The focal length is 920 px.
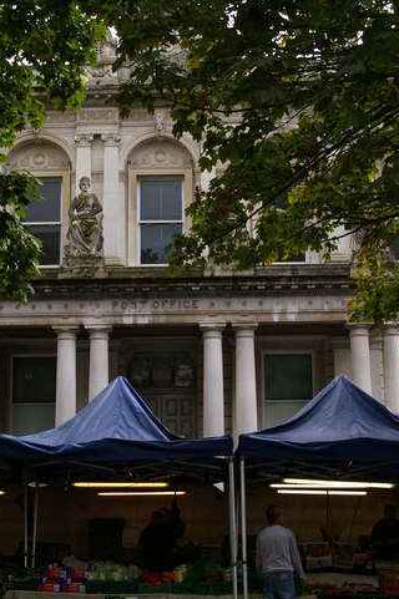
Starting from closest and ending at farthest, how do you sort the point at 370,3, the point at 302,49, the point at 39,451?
1. the point at 370,3
2. the point at 302,49
3. the point at 39,451

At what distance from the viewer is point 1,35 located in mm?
14083

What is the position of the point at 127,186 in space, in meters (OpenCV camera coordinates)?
(-1.98, -3.14, 25.35)

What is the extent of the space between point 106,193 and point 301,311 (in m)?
6.25

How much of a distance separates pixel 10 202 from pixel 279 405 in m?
12.1

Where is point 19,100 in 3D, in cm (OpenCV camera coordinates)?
(-303, -336, 1542)

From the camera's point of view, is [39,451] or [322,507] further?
[322,507]

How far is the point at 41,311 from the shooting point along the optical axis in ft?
75.1

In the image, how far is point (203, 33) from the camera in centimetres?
1035

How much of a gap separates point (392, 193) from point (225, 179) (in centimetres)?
391

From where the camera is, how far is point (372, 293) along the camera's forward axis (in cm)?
1717

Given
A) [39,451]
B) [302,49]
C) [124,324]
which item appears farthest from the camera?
[124,324]

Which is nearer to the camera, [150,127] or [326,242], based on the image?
[326,242]

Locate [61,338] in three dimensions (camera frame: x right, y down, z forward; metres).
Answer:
(-3.45, 0.97, 22.89)

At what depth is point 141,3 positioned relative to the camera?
10.7 meters

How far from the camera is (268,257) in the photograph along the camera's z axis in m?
14.1

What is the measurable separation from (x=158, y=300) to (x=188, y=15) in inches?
512

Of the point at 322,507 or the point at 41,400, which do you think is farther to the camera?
the point at 41,400

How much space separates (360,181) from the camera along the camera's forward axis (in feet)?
45.3

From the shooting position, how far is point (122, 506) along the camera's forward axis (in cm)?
1692

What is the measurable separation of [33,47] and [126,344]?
1247 centimetres

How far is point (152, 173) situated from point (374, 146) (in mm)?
15869

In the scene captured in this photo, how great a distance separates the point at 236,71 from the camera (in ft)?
34.5
